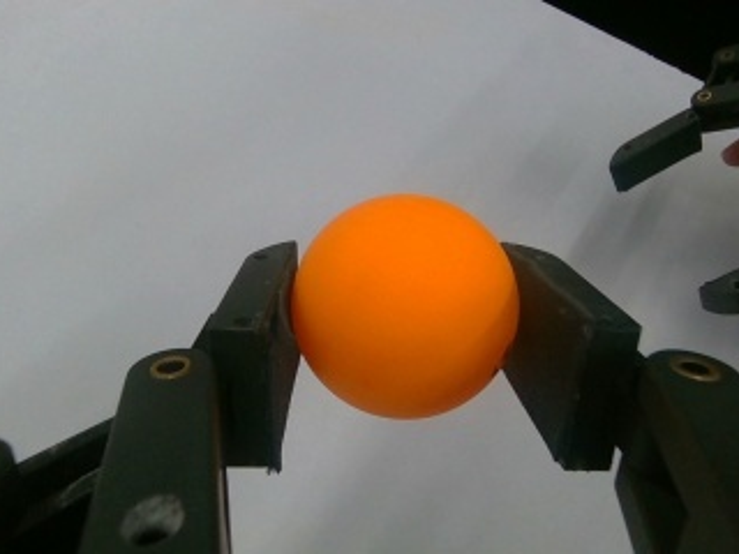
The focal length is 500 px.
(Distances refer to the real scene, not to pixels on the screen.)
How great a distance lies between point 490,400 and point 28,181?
23.9 centimetres

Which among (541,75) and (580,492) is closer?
(580,492)

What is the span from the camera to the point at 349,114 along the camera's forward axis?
0.292 metres

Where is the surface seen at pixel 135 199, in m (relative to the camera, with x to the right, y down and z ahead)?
(-0.114, -0.038, 0.238)

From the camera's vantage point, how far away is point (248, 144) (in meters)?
0.267

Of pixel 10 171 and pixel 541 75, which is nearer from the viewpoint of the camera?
pixel 10 171

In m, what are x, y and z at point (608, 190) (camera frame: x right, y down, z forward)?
(0.139, -0.051, 0.298)

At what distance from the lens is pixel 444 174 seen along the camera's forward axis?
0.926 ft

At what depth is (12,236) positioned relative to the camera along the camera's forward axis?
217 millimetres

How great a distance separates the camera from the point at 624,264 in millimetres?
273

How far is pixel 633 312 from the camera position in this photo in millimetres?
258

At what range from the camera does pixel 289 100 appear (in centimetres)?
28.9

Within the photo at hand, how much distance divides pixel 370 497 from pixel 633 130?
28.2 cm

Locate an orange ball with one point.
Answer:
[405,305]

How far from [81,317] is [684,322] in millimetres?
287

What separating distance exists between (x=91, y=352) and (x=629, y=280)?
0.261m

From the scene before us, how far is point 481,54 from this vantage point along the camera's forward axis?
13.39 inches

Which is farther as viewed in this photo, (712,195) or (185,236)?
(712,195)
